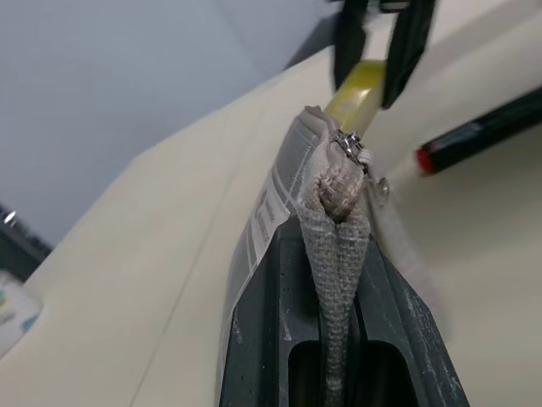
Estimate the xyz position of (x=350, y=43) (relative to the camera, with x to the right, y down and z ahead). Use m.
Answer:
(0.052, -0.104, 0.244)

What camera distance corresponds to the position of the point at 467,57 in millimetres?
328

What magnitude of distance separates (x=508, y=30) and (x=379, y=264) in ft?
1.185

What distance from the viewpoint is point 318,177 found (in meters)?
0.071

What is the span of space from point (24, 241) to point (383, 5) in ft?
2.786

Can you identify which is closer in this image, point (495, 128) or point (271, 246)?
point (271, 246)

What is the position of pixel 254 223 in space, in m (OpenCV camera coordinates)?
(-0.007, 0.009, 0.171)

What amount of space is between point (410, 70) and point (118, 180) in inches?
26.39

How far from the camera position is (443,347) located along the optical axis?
6.0cm

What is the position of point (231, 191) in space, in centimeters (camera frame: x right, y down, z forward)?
(-4.2, -1.3, 40.5)

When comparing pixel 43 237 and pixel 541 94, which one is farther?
pixel 43 237

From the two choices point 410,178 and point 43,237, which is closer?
point 410,178

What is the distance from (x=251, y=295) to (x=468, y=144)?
202 millimetres

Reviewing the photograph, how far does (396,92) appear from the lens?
0.697ft

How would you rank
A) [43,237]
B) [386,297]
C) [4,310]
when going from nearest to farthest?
[386,297] < [4,310] < [43,237]

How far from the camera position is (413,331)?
60mm

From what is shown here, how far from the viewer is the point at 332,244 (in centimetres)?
6.5

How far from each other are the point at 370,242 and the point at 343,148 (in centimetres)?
2.3

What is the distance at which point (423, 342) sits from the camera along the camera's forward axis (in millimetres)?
59

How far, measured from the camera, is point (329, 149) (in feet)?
0.271

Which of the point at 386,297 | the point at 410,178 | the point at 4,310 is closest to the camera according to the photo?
the point at 386,297

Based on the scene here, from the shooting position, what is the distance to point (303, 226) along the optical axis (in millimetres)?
68
